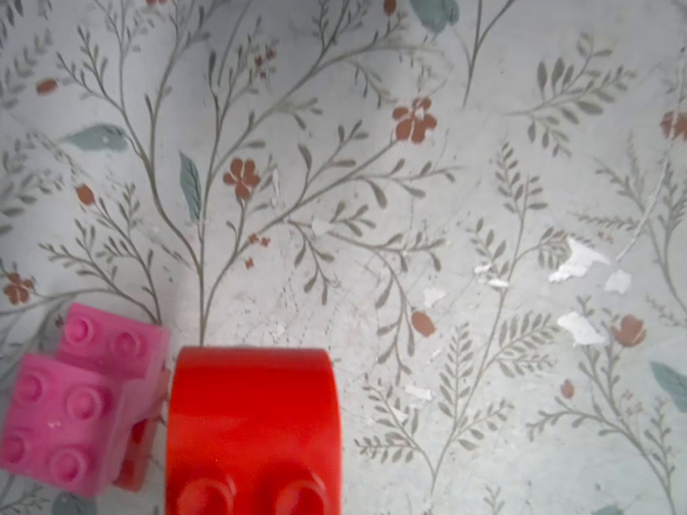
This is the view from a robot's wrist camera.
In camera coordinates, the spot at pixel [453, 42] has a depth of 20.7 centimetres.
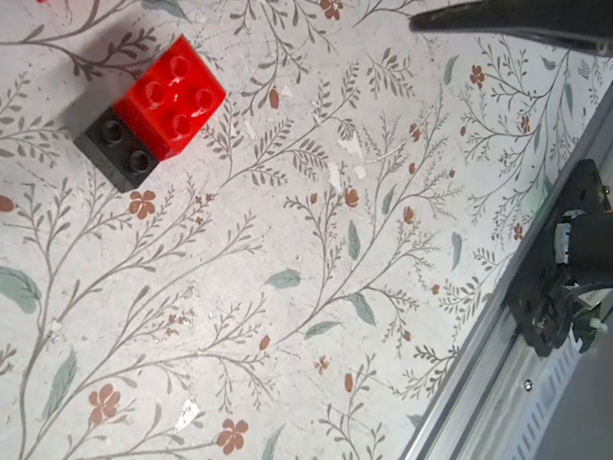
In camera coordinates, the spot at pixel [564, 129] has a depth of 51.9 centimetres.
